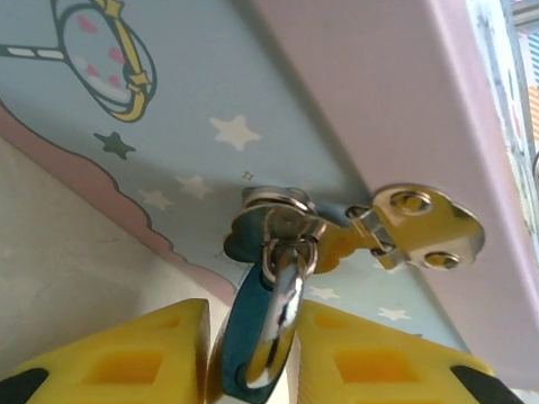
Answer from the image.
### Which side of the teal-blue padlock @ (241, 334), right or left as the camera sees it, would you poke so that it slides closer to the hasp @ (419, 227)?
Left.

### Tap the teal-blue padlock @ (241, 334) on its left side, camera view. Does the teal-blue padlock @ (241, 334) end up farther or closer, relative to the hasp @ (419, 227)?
Closer.

